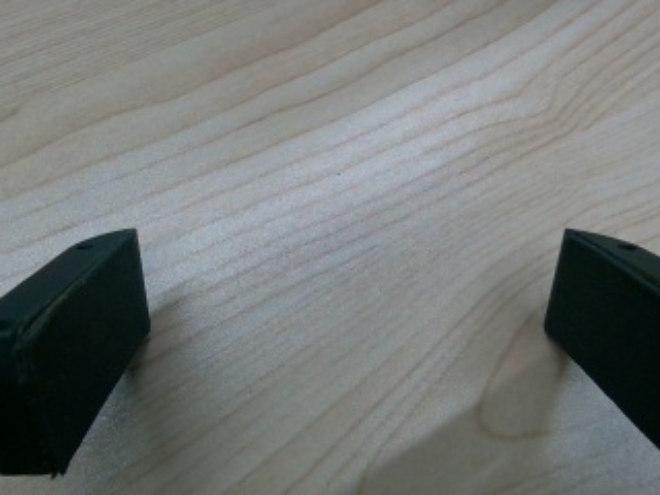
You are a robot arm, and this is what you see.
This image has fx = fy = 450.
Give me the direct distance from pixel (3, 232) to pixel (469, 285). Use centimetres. 12.9 cm
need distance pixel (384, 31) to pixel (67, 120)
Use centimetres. 11.1 cm
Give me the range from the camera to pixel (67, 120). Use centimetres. 13.6 cm
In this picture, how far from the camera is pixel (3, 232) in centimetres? 12.0 cm
